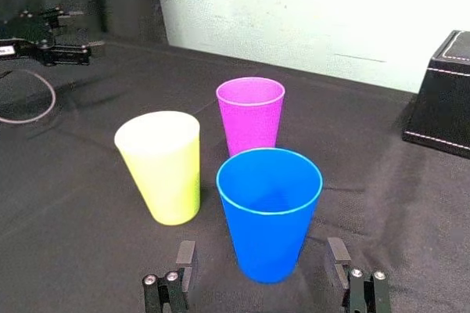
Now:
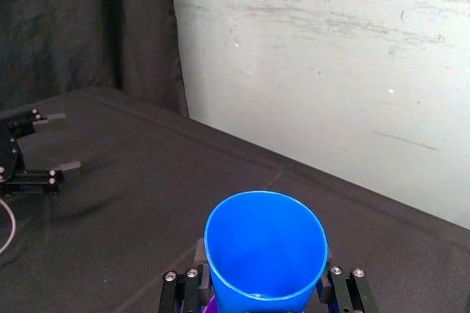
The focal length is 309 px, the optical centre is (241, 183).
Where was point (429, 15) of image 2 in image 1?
out of view
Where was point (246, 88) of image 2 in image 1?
[222, 30]
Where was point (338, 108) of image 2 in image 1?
[303, 37]
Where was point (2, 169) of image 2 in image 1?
[46, 41]
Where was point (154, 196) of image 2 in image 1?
[158, 89]
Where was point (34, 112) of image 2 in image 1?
[57, 9]
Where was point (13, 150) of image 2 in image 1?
[50, 30]
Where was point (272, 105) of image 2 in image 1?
[246, 44]
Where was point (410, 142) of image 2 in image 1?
[363, 59]
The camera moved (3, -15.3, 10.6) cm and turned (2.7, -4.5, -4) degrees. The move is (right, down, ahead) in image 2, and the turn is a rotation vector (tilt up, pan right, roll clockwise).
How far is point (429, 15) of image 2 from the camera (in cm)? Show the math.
Same point in image 1: out of view, so can't triangulate
Estimated depth ≈ 48.5 cm
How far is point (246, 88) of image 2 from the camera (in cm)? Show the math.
Same point in image 1: (222, 30)
Lens distortion: small
Corrected for the turn = (222, 30) rotated by (-2.7, 4.5, 4) degrees = (256, 48)
Parallax in y = 48 - 88 = -40 px
Pixels from centre = 48 - 183 = -135 px
Depth = (focal length · move down - pixels from centre · move ahead) / parallax = (309 · (-15.3) - (-135) · 10.6) / (-40) = (-4727.7 - (-1431)) / (-40) = -3296.7 / (-40) = 82.4 cm
